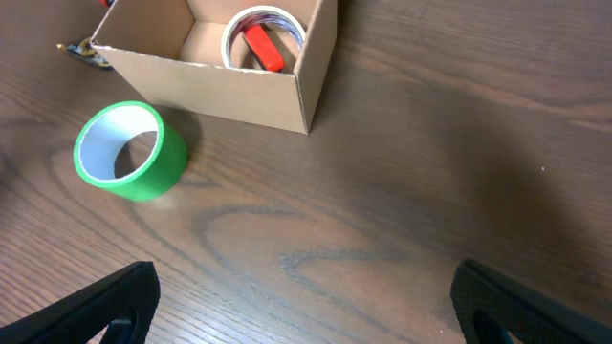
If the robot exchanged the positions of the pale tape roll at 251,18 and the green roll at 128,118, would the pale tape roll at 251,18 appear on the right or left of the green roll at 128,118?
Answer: left
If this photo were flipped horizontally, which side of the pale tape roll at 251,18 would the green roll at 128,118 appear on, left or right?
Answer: right
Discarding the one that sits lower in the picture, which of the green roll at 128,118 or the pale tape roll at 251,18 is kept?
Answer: the pale tape roll
